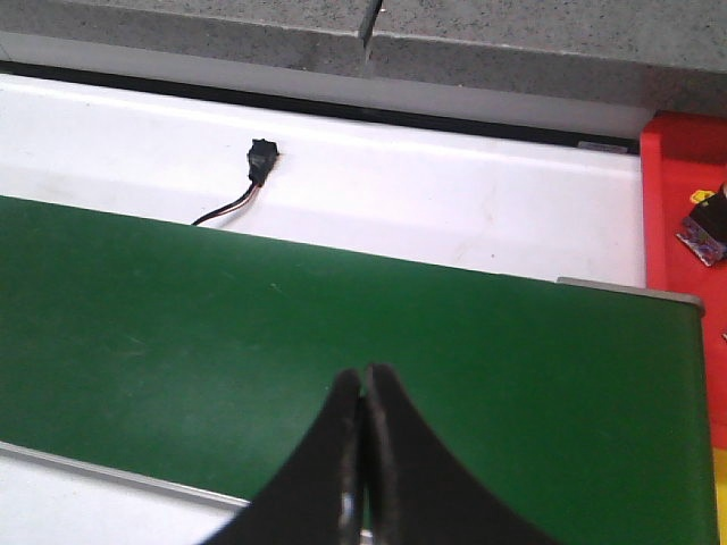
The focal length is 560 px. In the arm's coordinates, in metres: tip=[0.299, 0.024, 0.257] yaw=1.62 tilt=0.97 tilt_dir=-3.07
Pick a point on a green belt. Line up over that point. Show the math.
Green belt: at (172, 319)
Going straight down, the gripper lands at: (391, 543)
Gap right in the image ≈ -0.120 m
Gap up in the image ≈ 0.116 m
Image right, in the arm's axes = (cos(yaw), sin(yaw)) = (cos(1.62), sin(1.62)) = (-0.049, 0.999)
Image up, in the arm's axes = (-sin(yaw), cos(yaw)) = (-0.999, -0.049)
Move = gap right · image right + gap up · image up = -0.120 · (-0.049, 0.999) + 0.116 · (-0.999, -0.049) = (-0.110, -0.126) m
Goal = tip + move = (0.299, 0.024) + (-0.110, -0.126) = (0.189, -0.102) m
Length of the move = √((-0.110)² + (-0.126)²) = 0.167 m
Lined up to begin with (within 0.02 m)? 0.167 ≥ 0.02, so no
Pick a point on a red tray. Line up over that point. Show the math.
Red tray: at (676, 193)
Going straight down, the gripper lands at: (391, 543)
Gap right in the image ≈ 0.225 m
Gap up in the image ≈ 0.240 m
Image right, in the arm's axes = (cos(yaw), sin(yaw)) = (cos(1.62), sin(1.62)) = (-0.049, 0.999)
Image up, in the arm's axes = (-sin(yaw), cos(yaw)) = (-0.999, -0.049)
Move = gap right · image right + gap up · image up = 0.225 · (-0.049, 0.999) + 0.240 · (-0.999, -0.049) = (-0.251, 0.213) m
Goal = tip + move = (0.299, 0.024) + (-0.251, 0.213) = (0.048, 0.237) m
Length of the move = √((-0.251)² + 0.213²) = 0.329 m
Lined up to begin with (within 0.02 m)? 0.329 ≥ 0.02, so no
